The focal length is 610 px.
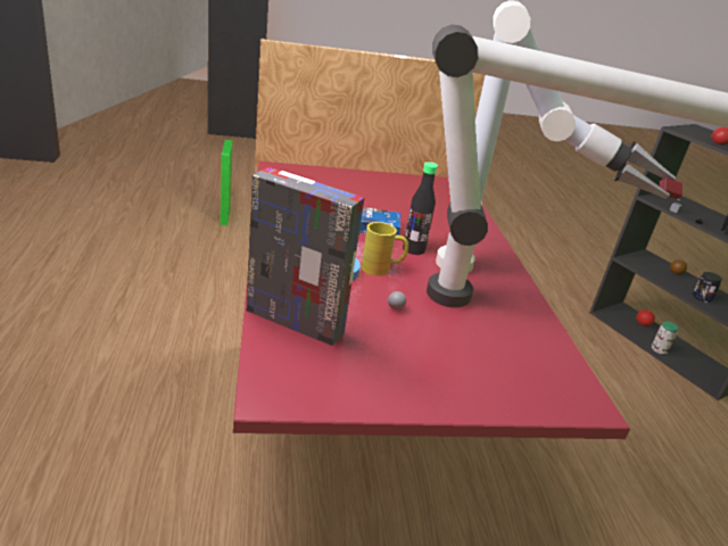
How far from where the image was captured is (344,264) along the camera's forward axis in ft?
3.573

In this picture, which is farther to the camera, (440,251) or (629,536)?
(629,536)

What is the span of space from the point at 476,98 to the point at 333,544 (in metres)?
1.386

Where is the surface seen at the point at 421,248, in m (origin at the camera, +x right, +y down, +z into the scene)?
(0.145, -0.062, 1.544)

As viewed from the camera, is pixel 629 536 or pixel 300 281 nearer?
pixel 300 281

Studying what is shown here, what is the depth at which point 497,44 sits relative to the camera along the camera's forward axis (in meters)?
1.114

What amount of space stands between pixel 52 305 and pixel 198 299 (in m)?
0.553

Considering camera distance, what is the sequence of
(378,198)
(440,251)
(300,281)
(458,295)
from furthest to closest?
(378,198)
(440,251)
(458,295)
(300,281)

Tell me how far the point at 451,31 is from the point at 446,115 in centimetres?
15.3

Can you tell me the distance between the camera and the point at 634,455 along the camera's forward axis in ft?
6.979

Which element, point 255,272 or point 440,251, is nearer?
point 255,272

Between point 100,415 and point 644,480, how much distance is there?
1.787 metres

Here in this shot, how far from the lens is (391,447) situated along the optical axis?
2005 mm

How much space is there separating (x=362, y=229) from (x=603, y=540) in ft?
3.823

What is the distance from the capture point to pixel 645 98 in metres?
1.138

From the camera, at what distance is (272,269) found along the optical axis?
1164 millimetres

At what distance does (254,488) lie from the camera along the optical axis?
1.793 m

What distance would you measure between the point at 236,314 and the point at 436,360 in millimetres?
1488

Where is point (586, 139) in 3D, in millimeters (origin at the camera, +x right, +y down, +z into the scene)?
(480, -288, 1322)

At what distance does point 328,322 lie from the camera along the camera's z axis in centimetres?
115.9

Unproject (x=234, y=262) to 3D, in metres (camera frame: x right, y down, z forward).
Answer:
(-0.606, -0.051, 2.874)

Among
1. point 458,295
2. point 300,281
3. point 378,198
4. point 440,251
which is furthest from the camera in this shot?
point 378,198

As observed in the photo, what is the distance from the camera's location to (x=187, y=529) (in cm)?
164.9
